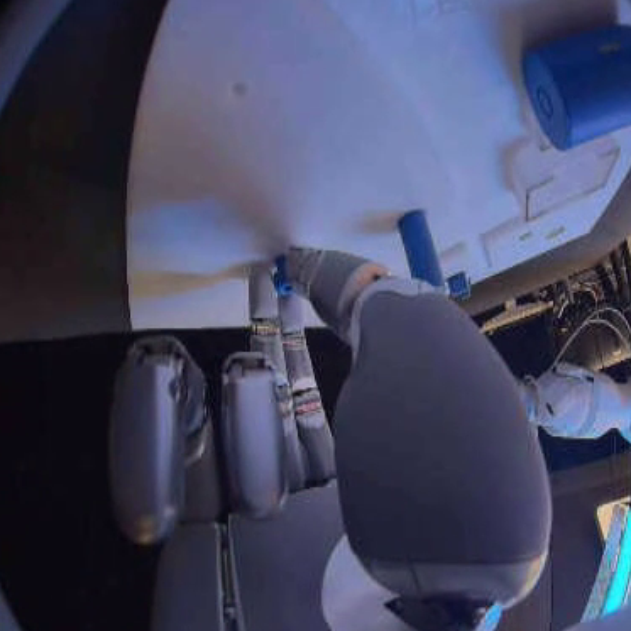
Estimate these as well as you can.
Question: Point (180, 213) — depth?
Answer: 8.4 centimeters

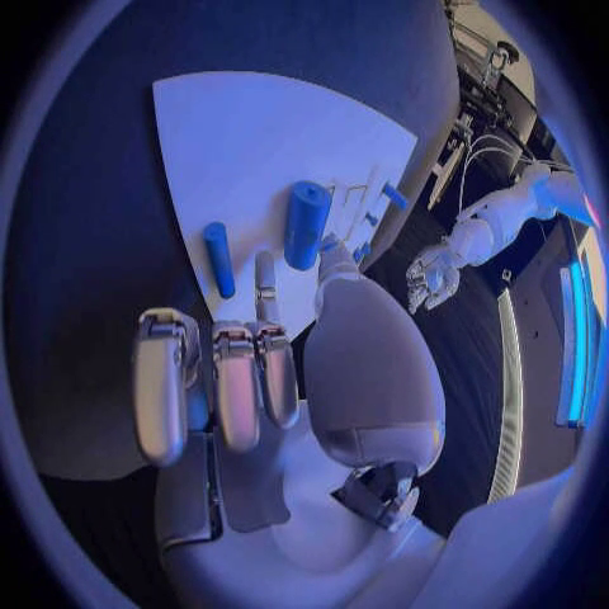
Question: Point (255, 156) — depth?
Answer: 9.0 centimeters

